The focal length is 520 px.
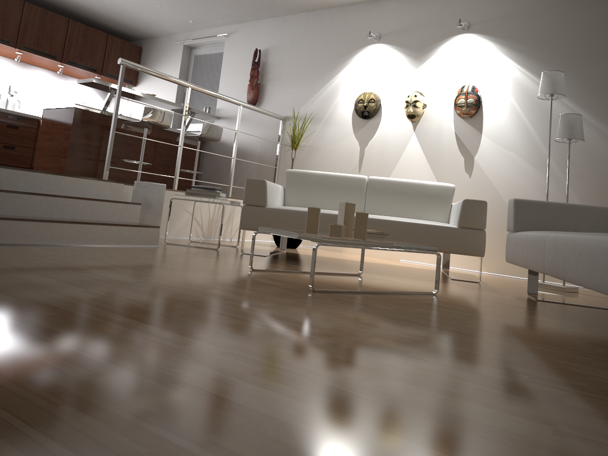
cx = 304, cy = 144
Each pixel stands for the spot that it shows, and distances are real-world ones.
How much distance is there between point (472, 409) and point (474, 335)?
0.79 meters

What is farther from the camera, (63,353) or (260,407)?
(63,353)

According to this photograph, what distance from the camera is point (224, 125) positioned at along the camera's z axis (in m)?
6.84

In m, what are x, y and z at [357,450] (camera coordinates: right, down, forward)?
(0.08, 0.46, 0.78)

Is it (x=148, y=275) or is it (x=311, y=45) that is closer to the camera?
(x=148, y=275)

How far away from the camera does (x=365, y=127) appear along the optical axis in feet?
18.5

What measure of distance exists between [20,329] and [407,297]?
1.78 metres

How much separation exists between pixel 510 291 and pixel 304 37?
3.97 meters

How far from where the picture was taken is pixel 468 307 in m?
2.42

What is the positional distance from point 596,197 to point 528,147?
68cm

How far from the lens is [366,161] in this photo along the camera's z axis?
18.2ft

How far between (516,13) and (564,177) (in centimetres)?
160

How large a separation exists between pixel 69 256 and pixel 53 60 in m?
5.08

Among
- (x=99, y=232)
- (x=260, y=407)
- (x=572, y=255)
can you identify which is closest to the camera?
(x=260, y=407)

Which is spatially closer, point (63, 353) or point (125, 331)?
point (63, 353)

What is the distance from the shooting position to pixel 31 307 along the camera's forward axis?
1471mm

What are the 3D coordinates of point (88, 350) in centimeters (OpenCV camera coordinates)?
(-47, 45, 113)

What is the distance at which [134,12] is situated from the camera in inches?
276

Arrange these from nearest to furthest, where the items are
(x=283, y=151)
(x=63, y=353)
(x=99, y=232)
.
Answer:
(x=63, y=353), (x=99, y=232), (x=283, y=151)

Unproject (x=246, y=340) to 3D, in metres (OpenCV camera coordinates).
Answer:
(-0.15, 0.51, 1.36)

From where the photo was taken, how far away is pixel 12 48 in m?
6.58

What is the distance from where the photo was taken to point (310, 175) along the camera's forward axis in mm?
4551

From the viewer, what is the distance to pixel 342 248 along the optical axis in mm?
5532
